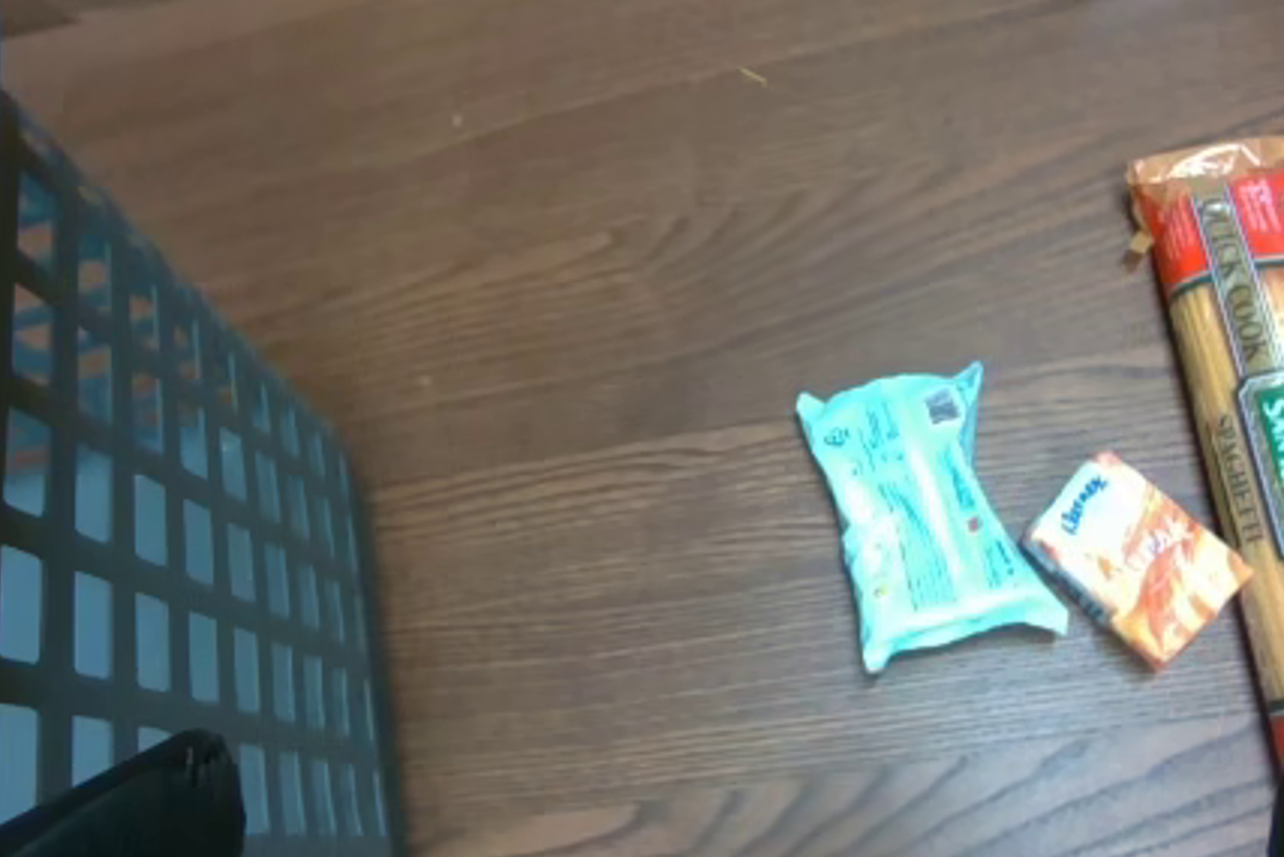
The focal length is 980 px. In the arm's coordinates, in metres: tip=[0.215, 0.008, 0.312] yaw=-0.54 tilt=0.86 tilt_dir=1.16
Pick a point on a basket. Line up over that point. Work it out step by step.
Basket: at (70, 518)
Where the gripper would land: (851, 828)
Error right in the image ≈ -0.181 m
Error up in the image ≈ 0.067 m
Image right, in the arm's axes = (cos(yaw), sin(yaw)) = (cos(-0.54), sin(-0.54)) = (0.858, -0.514)
Image up, in the arm's axes = (-sin(yaw), cos(yaw)) = (0.514, 0.858)
Move = error right · image right + error up · image up = -0.181 · (0.858, -0.514) + 0.067 · (0.514, 0.858) = (-0.121, 0.151) m
New position = tip + move = (0.215, 0.008) + (-0.121, 0.151) = (0.094, 0.159) m
Length of the move = √((-0.121)² + 0.151²) = 0.193 m
Lined up before moving (within 0.02 m)? 0.193 ≥ 0.02, so no
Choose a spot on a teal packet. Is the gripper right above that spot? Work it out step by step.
Teal packet: at (948, 584)
Where the gripper would land: (851, 828)
Error right in the image ≈ 0.043 m
Error up in the image ≈ 0.091 m
Image right, in the arm's axes = (cos(yaw), sin(yaw)) = (cos(-0.54), sin(-0.54)) = (0.858, -0.514)
Image up, in the arm's axes = (-sin(yaw), cos(yaw)) = (0.514, 0.858)
Move = error right · image right + error up · image up = 0.043 · (0.858, -0.514) + 0.091 · (0.514, 0.858) = (0.084, 0.056) m
New position = tip + move = (0.215, 0.008) + (0.084, 0.056) = (0.299, 0.064) m
Length of the move = √(0.084² + 0.056²) = 0.101 m
Lined up (within 0.02 m)? 0.101 ≥ 0.02, so no
